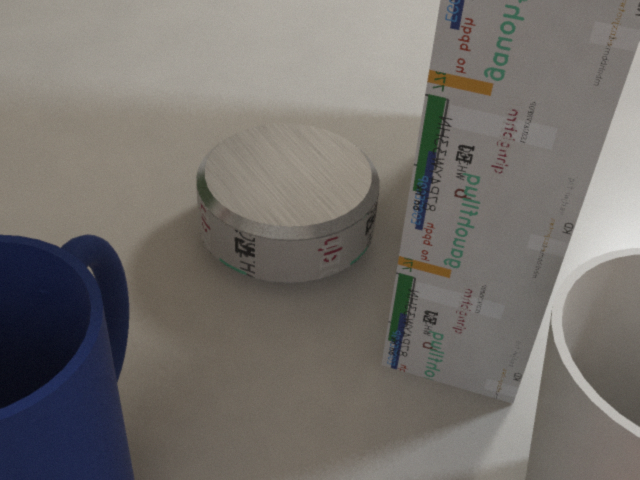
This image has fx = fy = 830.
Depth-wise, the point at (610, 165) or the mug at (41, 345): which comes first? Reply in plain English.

The mug at (41, 345), it seems.

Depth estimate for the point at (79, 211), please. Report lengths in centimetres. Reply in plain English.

40.7 cm.

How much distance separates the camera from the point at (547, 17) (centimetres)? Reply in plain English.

22.8 cm.

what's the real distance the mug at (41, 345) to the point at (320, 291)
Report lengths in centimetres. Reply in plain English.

Roughly 14.6 cm in a straight line.

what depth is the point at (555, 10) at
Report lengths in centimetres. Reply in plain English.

It's about 22.6 cm away.

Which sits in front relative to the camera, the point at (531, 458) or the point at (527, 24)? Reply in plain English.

The point at (527, 24) is closer.

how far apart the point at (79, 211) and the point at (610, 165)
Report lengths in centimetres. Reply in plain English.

About 28.5 cm, straight-line.

